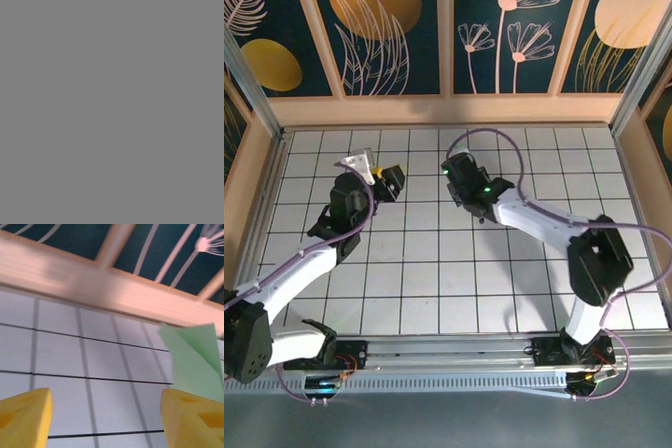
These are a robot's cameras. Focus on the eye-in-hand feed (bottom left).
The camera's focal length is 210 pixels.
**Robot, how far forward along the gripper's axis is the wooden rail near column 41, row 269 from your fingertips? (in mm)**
407 millimetres.

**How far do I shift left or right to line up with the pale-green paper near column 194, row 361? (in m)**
Right by 0.11 metres.

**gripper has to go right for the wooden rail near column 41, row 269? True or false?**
False.

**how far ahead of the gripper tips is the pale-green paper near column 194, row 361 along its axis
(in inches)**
5 inches.

